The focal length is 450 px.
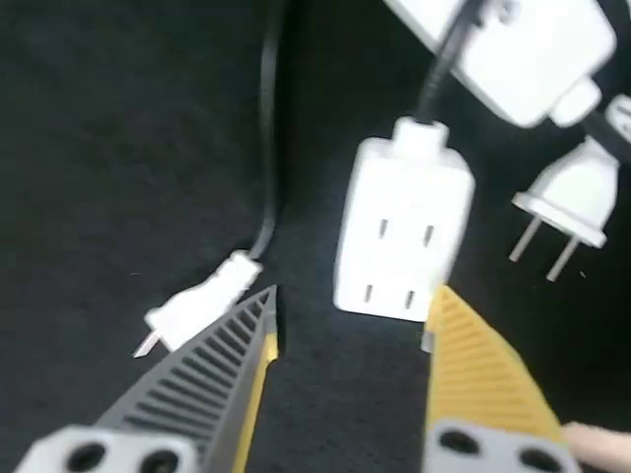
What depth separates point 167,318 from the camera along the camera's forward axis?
6.04 inches

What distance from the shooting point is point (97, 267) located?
159 mm

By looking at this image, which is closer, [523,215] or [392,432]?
[523,215]

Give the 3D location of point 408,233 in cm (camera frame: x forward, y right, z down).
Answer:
(11.9, 2.8, 0.1)

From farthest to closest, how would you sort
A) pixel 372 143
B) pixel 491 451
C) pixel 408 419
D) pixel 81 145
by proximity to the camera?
pixel 408 419 > pixel 81 145 > pixel 372 143 > pixel 491 451

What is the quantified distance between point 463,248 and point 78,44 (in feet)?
0.438

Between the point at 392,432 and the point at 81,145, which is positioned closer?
the point at 81,145

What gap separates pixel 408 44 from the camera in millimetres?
126

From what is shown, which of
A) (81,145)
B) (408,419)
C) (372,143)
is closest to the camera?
(372,143)

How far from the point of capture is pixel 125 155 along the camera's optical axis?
14.3cm

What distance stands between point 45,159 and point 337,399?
13.3 centimetres

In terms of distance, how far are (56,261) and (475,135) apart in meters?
0.146

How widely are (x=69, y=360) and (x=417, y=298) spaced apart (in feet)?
0.445

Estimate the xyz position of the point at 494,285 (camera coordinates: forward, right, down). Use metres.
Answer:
(0.150, 0.063, 0.018)

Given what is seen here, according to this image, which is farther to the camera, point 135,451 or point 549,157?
point 549,157

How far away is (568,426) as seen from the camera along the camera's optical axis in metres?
0.164

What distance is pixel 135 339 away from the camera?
0.169m

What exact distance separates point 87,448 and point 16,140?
11.3 cm

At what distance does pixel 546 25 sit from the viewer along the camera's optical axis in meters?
0.106

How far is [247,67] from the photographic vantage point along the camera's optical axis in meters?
0.131

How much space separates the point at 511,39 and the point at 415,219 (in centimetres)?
4.8

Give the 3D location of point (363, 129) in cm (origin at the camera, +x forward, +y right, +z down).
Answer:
(13.5, 1.8, -3.1)

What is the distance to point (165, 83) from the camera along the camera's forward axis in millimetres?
134
